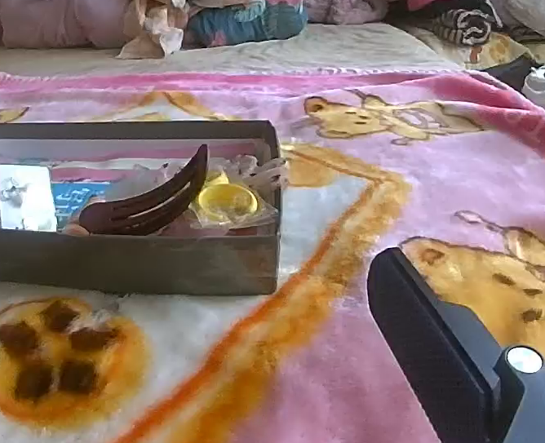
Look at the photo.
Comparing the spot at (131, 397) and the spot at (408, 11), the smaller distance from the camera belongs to the spot at (131, 397).
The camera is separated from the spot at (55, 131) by 46.6 cm.
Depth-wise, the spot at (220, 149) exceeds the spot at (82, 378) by 25.4 cm.
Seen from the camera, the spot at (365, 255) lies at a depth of 31.7 cm.
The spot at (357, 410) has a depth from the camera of 20.8 cm.
